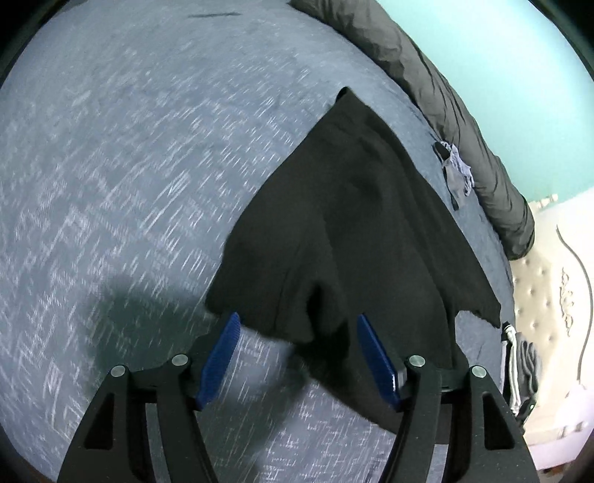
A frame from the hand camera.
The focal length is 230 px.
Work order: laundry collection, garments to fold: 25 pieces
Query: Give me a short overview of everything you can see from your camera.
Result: A black garment lies crumpled on a bed with a grey-blue, white-flecked cover. A long dark grey padded roll runs along the far side by a pale turquoise wall, with a few small pieces of cloth nearby. A cream tufted surface is on the right, and the two gripper fingers with blue pads reach in from the bottom.
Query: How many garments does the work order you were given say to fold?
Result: The work order says to fold 25 pieces.
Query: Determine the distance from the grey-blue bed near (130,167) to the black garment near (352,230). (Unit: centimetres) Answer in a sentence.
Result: The vector from the grey-blue bed near (130,167) to the black garment near (352,230) has a length of 19.3 cm.
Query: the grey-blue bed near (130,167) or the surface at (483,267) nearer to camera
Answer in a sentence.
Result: Between the grey-blue bed near (130,167) and the surface at (483,267), the lens is nearest to the grey-blue bed near (130,167).
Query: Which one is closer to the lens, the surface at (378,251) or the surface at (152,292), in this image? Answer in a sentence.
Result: The nearer to the camera, of the surface at (378,251) and the surface at (152,292), is the surface at (152,292).
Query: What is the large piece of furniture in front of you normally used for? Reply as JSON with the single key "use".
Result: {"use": "sleeping"}
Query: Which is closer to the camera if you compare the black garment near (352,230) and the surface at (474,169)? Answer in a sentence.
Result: Comparing the black garment near (352,230) and the surface at (474,169), the smaller distance from the camera belongs to the black garment near (352,230).
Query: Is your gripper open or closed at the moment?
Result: It is open.
